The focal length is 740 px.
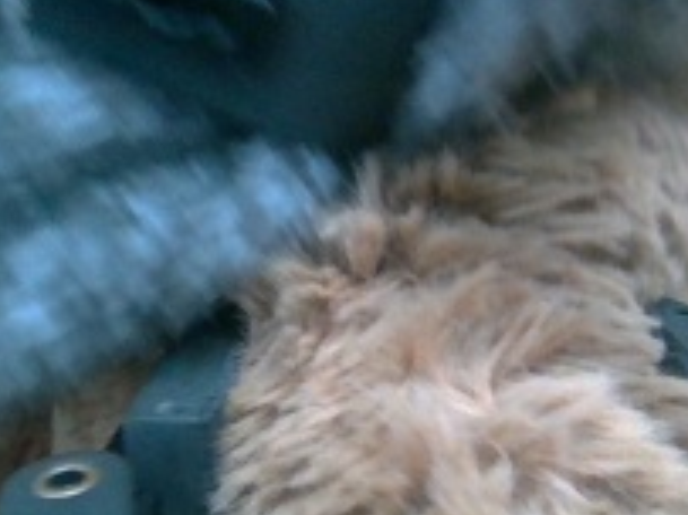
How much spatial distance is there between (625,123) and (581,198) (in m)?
0.012

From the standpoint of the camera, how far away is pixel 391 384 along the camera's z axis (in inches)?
2.81

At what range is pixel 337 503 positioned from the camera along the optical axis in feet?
0.216

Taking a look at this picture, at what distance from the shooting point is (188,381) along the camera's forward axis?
7.7 centimetres

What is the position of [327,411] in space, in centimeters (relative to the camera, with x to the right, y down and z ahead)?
(-0.2, 1.5, 7.1)

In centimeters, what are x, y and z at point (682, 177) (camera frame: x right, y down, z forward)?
(4.2, -1.0, 8.9)

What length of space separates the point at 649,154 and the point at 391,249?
0.034 m

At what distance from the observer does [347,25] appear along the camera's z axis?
3.57 inches

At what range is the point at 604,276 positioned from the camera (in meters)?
0.081

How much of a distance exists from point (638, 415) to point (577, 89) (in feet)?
0.134

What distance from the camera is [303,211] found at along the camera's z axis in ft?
0.273

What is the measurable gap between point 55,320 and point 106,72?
0.035 m

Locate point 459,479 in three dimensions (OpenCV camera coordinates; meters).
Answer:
(0.010, 0.020, 0.064)

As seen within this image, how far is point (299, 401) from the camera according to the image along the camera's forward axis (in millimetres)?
73

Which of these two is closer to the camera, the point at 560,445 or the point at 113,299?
the point at 560,445

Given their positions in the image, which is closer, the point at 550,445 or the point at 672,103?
the point at 550,445

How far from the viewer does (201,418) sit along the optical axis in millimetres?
71

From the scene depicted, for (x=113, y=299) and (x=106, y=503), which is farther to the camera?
(x=113, y=299)

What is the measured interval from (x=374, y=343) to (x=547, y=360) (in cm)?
1.8

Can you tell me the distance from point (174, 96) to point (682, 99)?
2.63 inches

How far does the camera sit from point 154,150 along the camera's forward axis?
0.338 ft
